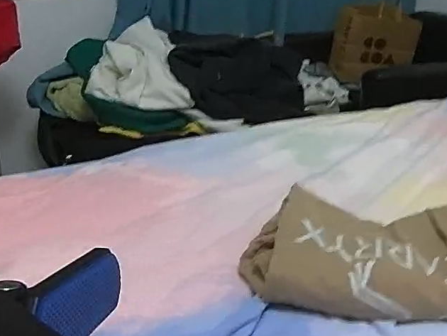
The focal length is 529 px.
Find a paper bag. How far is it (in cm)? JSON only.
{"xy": [376, 45], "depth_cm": 192.6}
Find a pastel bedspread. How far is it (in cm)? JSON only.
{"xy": [75, 208], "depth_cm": 66.2}
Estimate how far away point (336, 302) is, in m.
0.492
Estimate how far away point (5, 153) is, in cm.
166.5
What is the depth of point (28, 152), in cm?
170.3
